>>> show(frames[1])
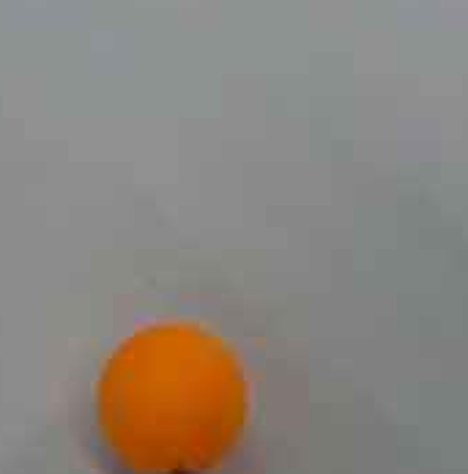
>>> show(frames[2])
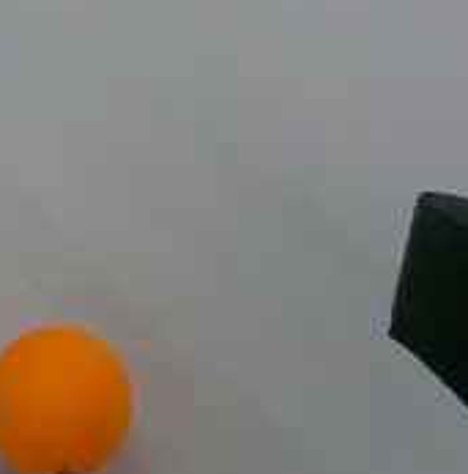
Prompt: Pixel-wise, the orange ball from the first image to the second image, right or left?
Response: left

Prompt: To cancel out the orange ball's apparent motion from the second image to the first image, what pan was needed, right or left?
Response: right

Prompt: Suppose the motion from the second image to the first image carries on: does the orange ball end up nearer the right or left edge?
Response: right

